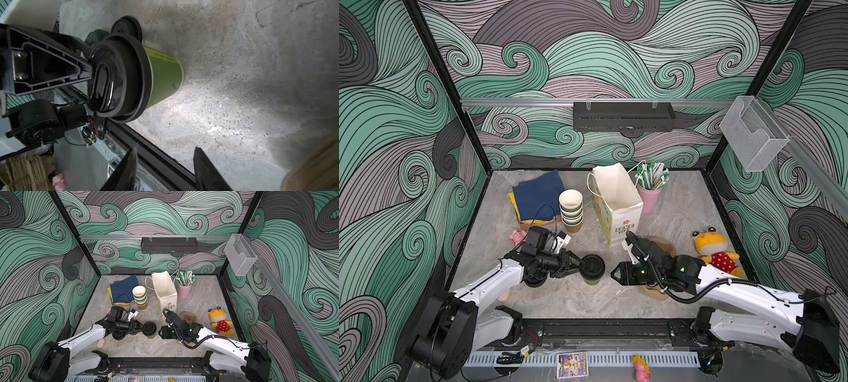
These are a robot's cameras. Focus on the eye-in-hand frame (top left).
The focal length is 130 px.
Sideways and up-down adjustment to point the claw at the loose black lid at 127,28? 2.7 in to the left and 2.6 in up, roughly.
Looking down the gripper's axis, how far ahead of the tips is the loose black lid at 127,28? 8.0 in from the fingertips.
